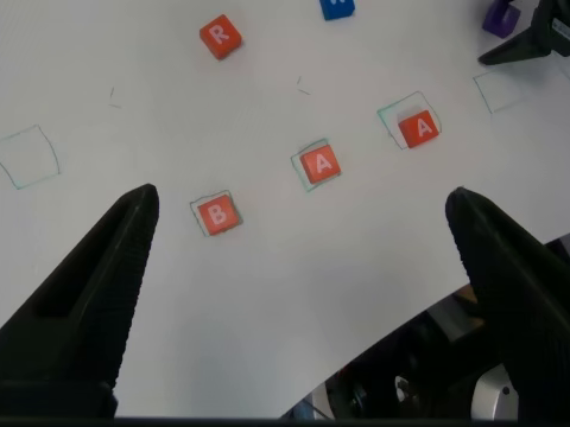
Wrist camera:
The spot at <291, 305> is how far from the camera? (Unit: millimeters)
Around 379 millimeters

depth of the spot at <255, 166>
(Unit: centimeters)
Around 38.1 centimeters

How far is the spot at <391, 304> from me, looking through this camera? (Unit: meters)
Around 0.399 meters

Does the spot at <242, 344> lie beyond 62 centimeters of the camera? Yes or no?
No

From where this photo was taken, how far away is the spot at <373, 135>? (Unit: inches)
Around 16.0 inches

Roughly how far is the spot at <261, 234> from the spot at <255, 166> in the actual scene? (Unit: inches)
Around 2.7 inches

